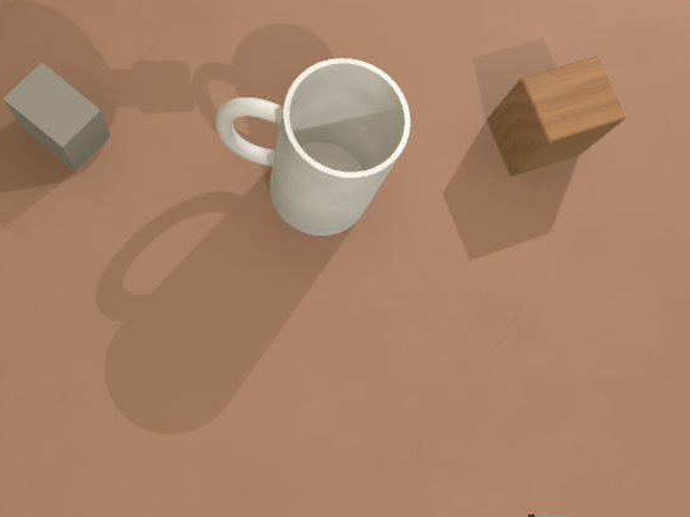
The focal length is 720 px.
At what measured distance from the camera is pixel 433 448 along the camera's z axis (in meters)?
0.445

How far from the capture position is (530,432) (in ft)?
1.503

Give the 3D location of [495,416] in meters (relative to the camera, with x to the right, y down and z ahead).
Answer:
(0.095, 0.100, 0.457)

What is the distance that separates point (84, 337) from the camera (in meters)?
0.427

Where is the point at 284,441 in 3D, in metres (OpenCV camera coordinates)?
(-0.036, 0.110, 0.431)

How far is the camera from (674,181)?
1.707ft

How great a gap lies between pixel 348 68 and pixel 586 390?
0.257 meters

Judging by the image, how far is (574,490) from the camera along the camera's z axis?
0.454m

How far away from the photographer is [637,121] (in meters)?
0.527

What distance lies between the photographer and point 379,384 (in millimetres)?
450

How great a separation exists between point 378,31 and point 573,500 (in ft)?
1.106

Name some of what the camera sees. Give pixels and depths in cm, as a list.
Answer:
- block [58,116]: 41.7 cm
- mug [332,131]: 46.1 cm

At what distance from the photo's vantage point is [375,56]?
50.5 cm
